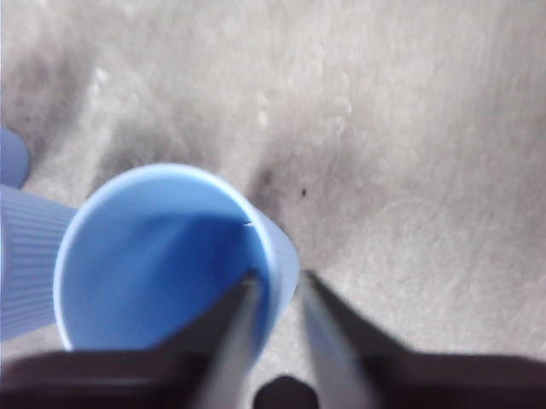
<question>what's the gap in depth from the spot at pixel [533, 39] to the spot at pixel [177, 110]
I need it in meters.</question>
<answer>0.049 metres</answer>
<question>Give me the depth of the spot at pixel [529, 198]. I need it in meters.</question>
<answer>0.204 metres</answer>
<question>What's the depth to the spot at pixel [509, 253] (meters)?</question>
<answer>0.203 metres</answer>
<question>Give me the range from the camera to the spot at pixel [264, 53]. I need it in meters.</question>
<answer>0.250 metres</answer>
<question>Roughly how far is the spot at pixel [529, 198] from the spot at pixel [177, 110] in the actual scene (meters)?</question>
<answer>0.217 metres</answer>
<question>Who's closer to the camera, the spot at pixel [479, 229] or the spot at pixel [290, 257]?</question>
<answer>The spot at pixel [290, 257]</answer>
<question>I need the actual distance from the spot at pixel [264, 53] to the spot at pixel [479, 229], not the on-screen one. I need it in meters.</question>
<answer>0.168 metres</answer>
